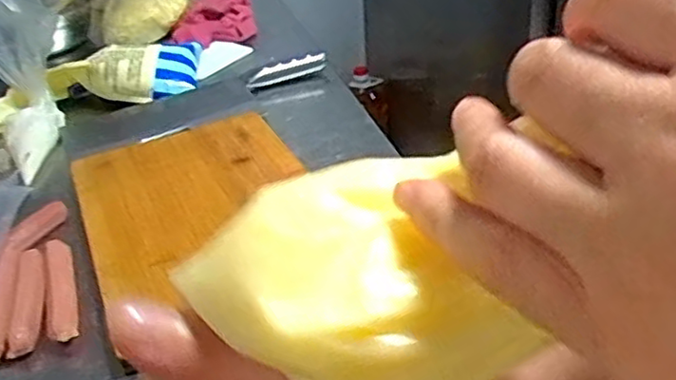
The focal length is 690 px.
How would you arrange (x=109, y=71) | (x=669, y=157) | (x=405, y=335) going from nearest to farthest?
(x=669, y=157) → (x=405, y=335) → (x=109, y=71)

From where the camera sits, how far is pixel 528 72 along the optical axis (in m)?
0.153

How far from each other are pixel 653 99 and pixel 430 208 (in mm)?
58

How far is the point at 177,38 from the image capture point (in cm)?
103.2

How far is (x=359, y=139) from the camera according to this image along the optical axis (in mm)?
728

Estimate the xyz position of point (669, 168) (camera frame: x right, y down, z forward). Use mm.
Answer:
(58, -4, 121)

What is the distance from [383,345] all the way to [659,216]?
0.231 feet

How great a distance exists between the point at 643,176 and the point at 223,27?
98.2 centimetres

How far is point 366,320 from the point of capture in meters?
0.164

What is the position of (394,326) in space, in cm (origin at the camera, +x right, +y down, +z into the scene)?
(1.3, 3.2, 16.4)

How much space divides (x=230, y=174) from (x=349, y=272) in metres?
0.488

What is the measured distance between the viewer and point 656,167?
4.86 inches

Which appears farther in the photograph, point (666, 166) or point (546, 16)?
point (546, 16)

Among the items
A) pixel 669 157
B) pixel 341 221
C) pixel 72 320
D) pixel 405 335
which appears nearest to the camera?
pixel 669 157

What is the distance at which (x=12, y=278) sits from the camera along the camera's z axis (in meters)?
0.525

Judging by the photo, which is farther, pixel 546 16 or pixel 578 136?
pixel 546 16

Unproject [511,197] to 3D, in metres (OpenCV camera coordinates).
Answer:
(0.037, 0.002, 0.146)

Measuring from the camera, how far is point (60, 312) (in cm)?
48.8

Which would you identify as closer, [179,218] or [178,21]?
[179,218]

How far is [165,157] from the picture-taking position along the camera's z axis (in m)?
0.683

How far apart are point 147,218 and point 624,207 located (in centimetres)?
51.2

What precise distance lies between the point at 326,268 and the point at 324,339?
0.021 metres

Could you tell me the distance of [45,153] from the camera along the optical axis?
76.3cm
